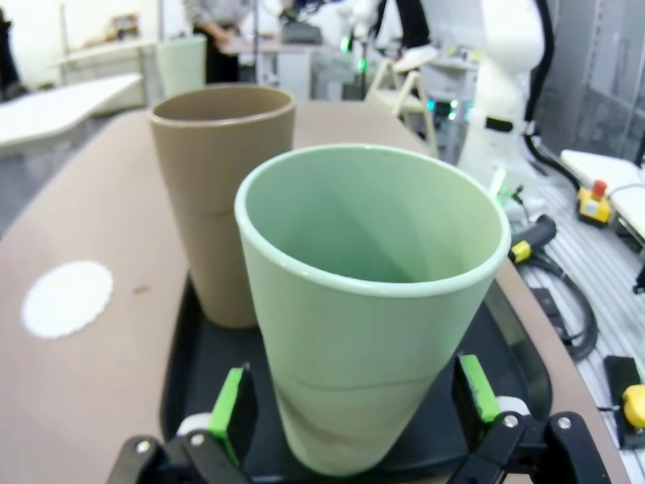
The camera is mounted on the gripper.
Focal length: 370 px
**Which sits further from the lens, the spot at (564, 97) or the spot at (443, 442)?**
The spot at (564, 97)

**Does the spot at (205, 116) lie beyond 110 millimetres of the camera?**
Yes

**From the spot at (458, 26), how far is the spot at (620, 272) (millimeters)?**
1703 millimetres

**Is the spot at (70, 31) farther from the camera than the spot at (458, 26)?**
Yes

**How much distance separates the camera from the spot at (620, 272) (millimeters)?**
568 millimetres

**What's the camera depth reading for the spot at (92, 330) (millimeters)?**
250 millimetres

